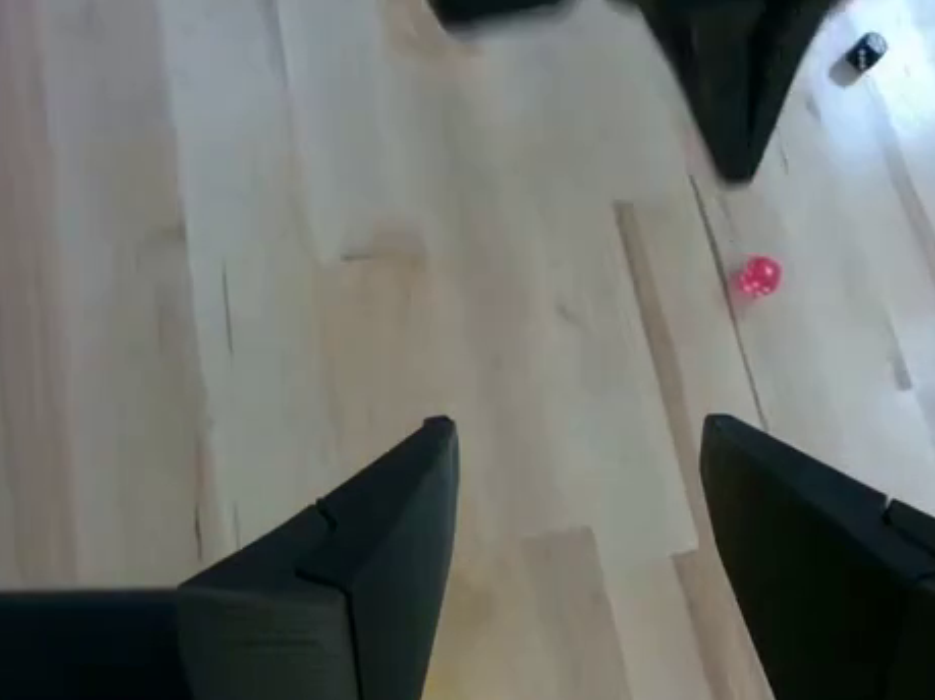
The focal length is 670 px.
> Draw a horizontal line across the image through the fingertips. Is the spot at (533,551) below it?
yes
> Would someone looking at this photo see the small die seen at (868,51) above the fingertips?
yes
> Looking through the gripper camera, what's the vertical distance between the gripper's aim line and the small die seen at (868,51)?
up: 7.7 centimeters
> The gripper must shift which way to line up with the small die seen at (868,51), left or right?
right
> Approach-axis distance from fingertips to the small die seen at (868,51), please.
about 29.1 centimeters
